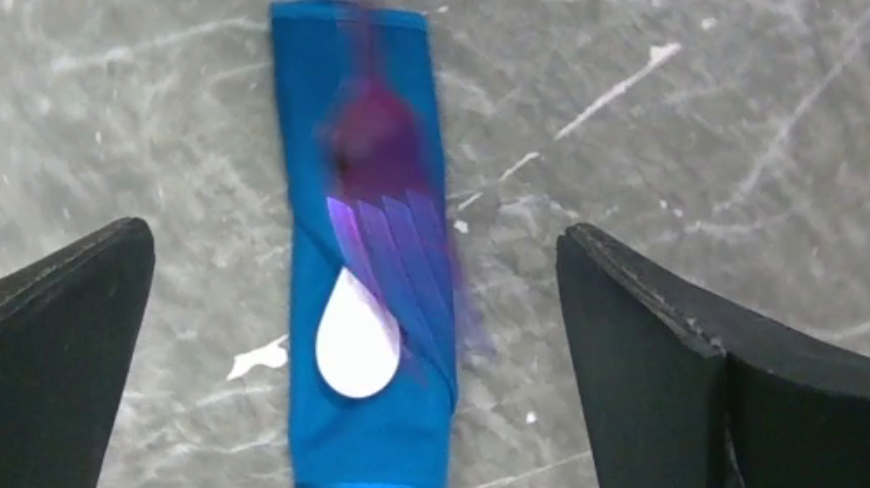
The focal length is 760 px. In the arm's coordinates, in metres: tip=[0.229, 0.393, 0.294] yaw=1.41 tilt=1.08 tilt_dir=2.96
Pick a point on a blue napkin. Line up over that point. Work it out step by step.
Blue napkin: pixel (368, 443)
Going straight down, the gripper lands at: (360, 277)
Offset right in the image ≈ 0.004 m
Offset up in the image ≈ -0.081 m
Image right, in the arm's axes = (cos(yaw), sin(yaw)) = (cos(1.41), sin(1.41)) = (0.160, 0.987)
Image up, in the arm's axes = (-sin(yaw), cos(yaw)) = (-0.987, 0.160)
Move = offset right × image right + offset up × image up = 0.004 × (0.160, 0.987) + (-0.081) × (-0.987, 0.160) = (0.081, -0.009) m
Target = tip + move = (0.229, 0.393) + (0.081, -0.009) = (0.310, 0.384) m
Distance to move = √(0.081² + (-0.009)²) = 0.081 m
Lined up already (within 0.02 m)? 0.081 ≥ 0.02, so no
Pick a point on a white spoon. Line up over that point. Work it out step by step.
White spoon: pixel (358, 337)
Going straight down, the gripper lands at: (360, 277)
Offset right in the image ≈ -0.001 m
Offset up in the image ≈ -0.031 m
Image right, in the arm's axes = (cos(yaw), sin(yaw)) = (cos(1.41), sin(1.41)) = (0.160, 0.987)
Image up, in the arm's axes = (-sin(yaw), cos(yaw)) = (-0.987, 0.160)
Move = offset right × image right + offset up × image up = -0.001 × (0.160, 0.987) + (-0.031) × (-0.987, 0.160) = (0.030, -0.006) m
Target = tip + move = (0.229, 0.393) + (0.030, -0.006) = (0.259, 0.387) m
Distance to move = √(0.030² + (-0.006)²) = 0.031 m
Lined up already (within 0.02 m)? 0.031 ≥ 0.02, so no
